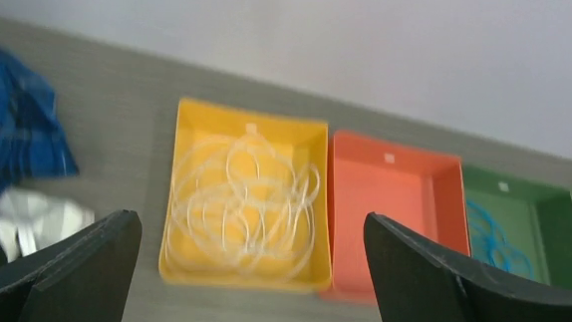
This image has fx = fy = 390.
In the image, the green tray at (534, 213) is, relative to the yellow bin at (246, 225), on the right.
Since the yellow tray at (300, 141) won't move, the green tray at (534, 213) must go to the left in the image to meet it.
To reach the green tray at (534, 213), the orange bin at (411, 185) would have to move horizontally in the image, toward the right.
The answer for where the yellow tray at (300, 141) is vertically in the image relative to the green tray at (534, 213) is up.
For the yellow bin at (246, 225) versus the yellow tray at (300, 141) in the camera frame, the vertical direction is down.
